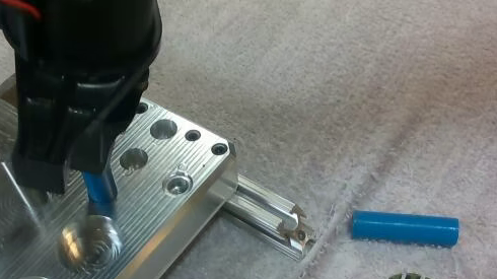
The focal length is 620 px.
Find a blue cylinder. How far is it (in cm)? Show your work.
Location: (387, 226)
Edges: (404, 242), (407, 214)
Size in the image = √((407 − 404)² + (242 − 214)²) = 28 px
Physical size ≈ 1.8 cm
Distance from the camera = focal length × physical size / size in the image = 620 × 1.8 / 28 = 39.9 cm
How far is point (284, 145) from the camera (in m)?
0.466
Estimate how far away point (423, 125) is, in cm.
46.0
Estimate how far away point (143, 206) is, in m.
0.379
